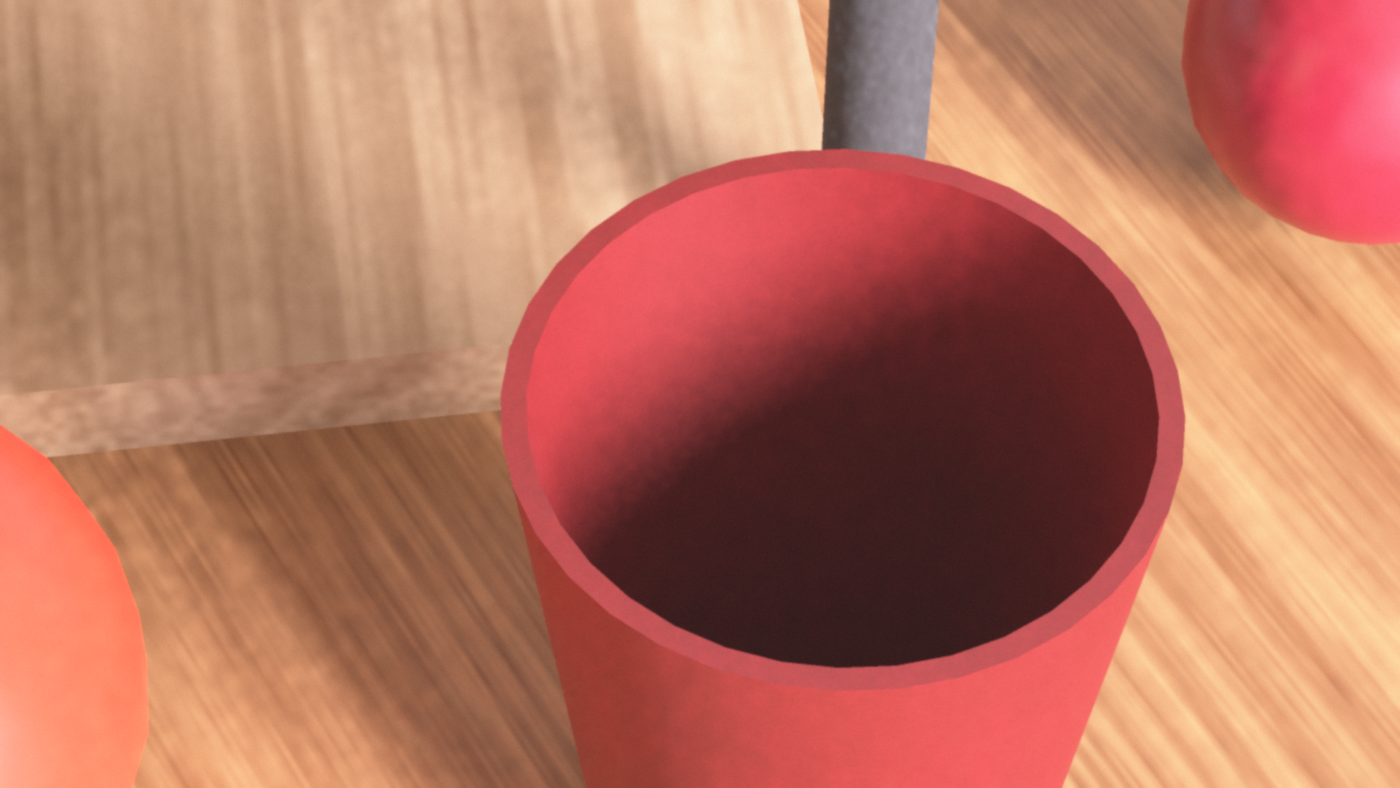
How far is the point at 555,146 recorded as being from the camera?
600 millimetres

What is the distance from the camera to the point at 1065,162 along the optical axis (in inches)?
24.38

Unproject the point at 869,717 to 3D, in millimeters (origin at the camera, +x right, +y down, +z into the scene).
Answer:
(19, 36, 445)

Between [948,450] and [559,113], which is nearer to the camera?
[948,450]

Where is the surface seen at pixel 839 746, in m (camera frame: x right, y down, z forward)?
(0.016, 0.039, 0.450)

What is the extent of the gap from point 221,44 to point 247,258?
0.043m

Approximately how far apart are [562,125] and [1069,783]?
12.8 centimetres

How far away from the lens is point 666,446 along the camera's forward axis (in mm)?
509

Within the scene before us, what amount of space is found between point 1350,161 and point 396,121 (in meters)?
0.141

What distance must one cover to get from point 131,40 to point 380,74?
1.52 inches

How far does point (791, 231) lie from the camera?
492 mm

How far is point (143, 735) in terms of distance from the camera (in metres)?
0.511

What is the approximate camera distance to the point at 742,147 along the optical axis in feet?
1.968

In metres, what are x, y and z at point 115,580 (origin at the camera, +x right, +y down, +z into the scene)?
(-0.073, 0.023, 0.505)

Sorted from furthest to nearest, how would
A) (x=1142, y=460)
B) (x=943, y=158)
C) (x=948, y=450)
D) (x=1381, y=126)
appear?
(x=943, y=158), (x=1381, y=126), (x=948, y=450), (x=1142, y=460)

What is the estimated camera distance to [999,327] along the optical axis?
1.622 feet

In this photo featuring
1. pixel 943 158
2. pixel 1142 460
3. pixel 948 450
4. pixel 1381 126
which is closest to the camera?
pixel 1142 460

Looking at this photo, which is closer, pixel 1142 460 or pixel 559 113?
pixel 1142 460

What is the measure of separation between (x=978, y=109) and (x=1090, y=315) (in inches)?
5.92

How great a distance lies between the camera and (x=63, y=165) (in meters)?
0.596

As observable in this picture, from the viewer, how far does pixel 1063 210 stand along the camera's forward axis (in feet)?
2.012
